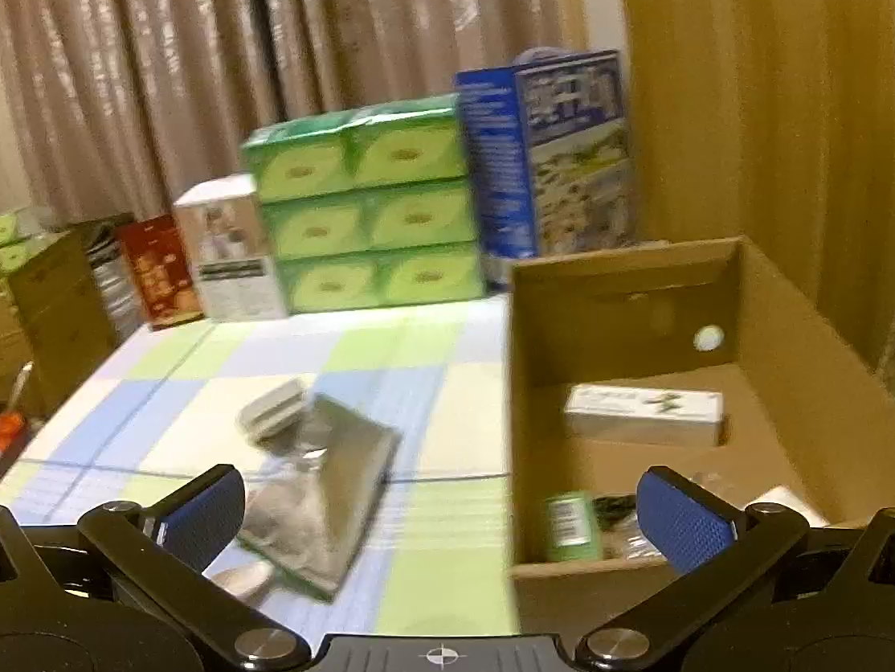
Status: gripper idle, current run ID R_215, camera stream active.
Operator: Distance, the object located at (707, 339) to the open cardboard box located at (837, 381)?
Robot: 0.211 m
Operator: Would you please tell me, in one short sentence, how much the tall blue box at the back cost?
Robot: I'm sorry, but the photo doesn't show what the blue box cost.
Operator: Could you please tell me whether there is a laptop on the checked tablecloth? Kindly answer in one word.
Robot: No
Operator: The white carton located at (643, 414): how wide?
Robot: 0.045 m
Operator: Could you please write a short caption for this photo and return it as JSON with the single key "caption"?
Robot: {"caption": "A gripper over a checked tablecloth with a cardboard box, a pouch and stacked green packs"}
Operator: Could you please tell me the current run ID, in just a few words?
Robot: The run ID is R_215.
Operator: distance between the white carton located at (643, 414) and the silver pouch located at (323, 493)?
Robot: 0.256 m
